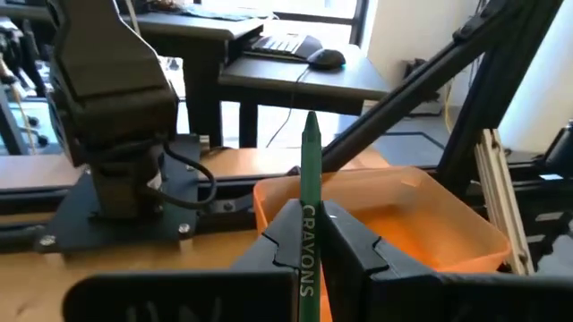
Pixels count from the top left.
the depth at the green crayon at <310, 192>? 101 millimetres
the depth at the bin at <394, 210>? 329 millimetres
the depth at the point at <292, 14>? 2779 millimetres
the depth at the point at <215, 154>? 409 millimetres
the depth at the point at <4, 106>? 1489 millimetres
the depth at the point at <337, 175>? 287 millimetres
